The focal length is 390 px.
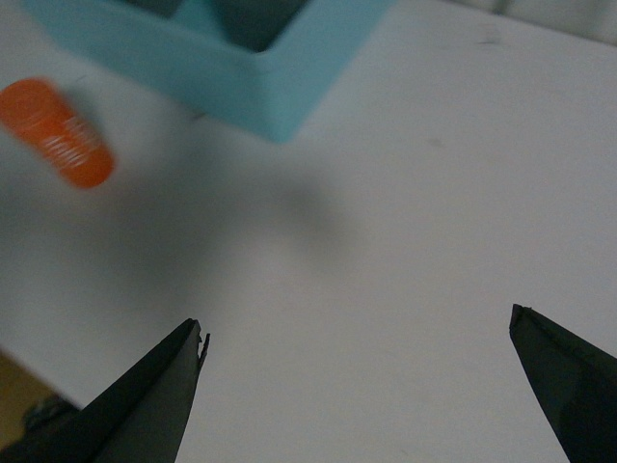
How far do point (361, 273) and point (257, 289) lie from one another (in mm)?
82

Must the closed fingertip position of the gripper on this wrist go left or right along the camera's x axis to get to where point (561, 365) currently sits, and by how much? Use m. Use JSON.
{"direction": "right", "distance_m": 0.047}

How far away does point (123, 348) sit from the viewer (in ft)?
0.951

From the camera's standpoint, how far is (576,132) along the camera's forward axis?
0.346 meters

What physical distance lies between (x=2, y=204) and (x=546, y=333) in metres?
0.428

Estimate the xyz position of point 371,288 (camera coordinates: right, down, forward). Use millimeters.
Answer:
(48, 41, 296)

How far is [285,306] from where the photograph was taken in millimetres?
295

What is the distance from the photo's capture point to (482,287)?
0.957 feet

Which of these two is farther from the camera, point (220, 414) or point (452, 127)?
point (452, 127)

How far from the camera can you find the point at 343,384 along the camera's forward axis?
10.59 inches

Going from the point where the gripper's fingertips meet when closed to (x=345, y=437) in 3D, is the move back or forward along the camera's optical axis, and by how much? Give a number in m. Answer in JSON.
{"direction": "forward", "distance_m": 0.154}

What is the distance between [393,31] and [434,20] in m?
0.047

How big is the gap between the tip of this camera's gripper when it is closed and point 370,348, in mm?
191

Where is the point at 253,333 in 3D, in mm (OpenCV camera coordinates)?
(-42, 73, 288)

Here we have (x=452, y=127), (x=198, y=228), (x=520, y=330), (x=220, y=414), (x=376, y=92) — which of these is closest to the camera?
(x=520, y=330)

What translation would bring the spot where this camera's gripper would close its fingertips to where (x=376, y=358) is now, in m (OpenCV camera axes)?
(0.040, 0.065, 0.174)

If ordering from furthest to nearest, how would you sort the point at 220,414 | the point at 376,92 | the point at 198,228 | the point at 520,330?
the point at 376,92 → the point at 198,228 → the point at 220,414 → the point at 520,330

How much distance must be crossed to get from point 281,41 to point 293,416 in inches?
10.50

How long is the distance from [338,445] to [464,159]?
0.254m

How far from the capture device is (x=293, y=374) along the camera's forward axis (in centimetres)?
27.4

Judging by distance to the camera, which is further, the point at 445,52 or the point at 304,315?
the point at 445,52

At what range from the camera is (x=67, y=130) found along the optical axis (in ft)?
1.015

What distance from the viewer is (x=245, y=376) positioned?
275 millimetres

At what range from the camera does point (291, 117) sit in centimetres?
35.2

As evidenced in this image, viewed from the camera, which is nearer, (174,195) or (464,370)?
(464,370)

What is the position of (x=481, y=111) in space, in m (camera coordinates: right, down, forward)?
(0.163, -0.118, 0.362)

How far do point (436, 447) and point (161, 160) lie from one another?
12.80 inches
